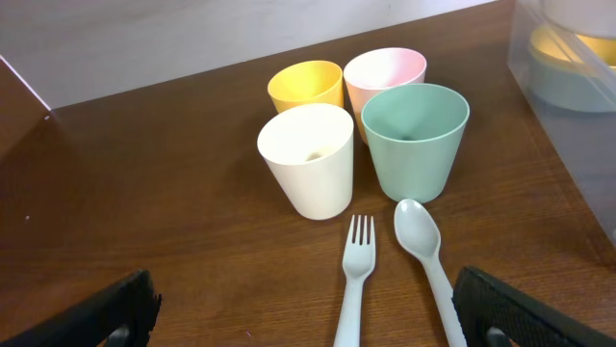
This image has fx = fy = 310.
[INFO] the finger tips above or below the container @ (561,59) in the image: Below.
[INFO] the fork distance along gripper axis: 13.1 cm.
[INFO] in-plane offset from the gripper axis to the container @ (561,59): Right by 20.0 cm, then up by 4.6 cm.
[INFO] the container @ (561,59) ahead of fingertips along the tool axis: 19.0 cm.
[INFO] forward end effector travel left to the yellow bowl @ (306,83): 28.4 cm.
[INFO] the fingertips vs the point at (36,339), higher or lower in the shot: Higher.
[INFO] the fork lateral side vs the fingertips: Right.
